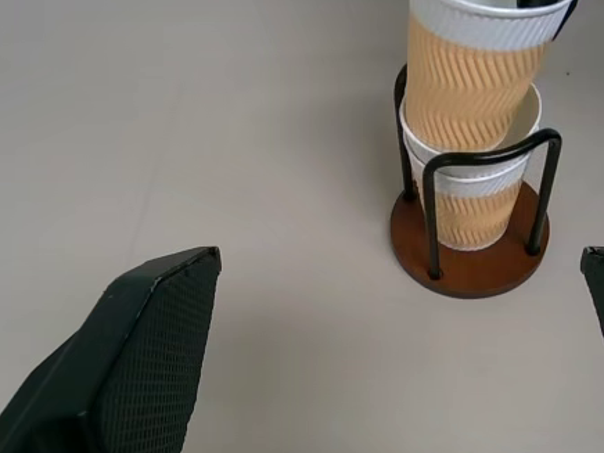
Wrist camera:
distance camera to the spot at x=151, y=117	18.5 in.
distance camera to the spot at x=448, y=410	11.5 in.
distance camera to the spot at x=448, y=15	8.3 in.
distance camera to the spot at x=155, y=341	2.9 in.
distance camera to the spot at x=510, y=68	8.8 in.
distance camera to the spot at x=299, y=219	14.9 in.
